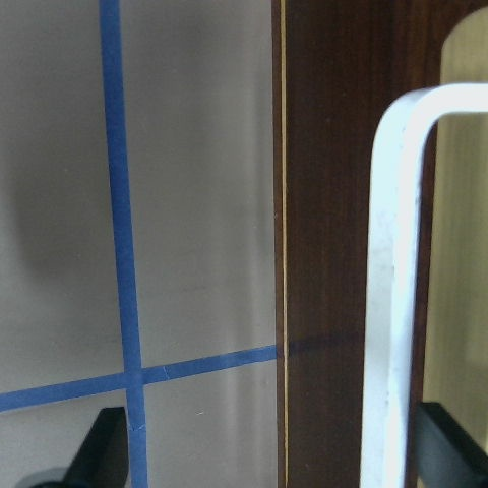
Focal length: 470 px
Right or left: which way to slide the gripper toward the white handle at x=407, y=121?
right
